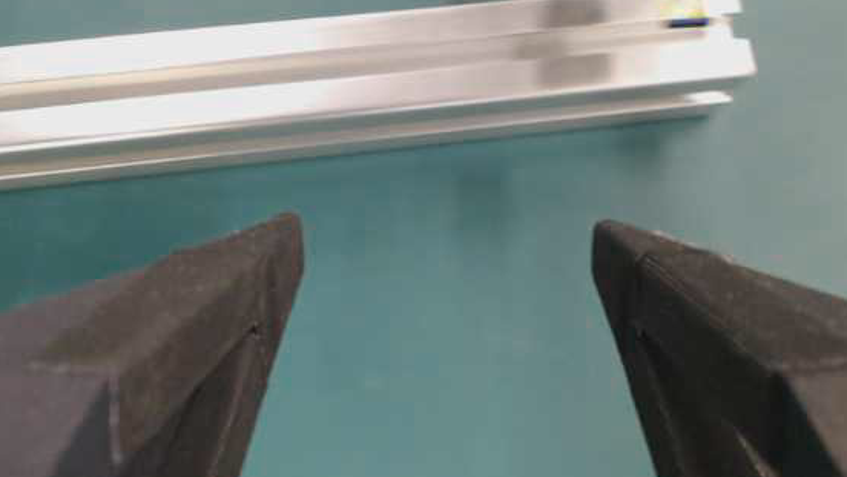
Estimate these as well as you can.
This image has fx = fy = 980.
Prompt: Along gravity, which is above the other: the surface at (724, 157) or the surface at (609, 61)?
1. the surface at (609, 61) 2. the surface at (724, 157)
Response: 1

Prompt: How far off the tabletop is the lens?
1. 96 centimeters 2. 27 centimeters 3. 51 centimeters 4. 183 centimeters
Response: 2

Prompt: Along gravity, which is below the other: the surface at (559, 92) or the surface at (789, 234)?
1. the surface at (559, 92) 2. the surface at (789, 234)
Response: 2

